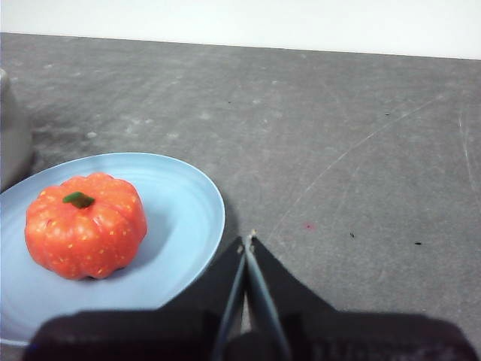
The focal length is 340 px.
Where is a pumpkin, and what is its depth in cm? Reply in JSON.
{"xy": [85, 225], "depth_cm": 22.5}
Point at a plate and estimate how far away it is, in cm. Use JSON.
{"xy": [183, 213], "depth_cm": 30.7}
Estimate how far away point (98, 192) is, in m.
0.246
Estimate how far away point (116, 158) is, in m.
0.345
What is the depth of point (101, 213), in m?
0.232
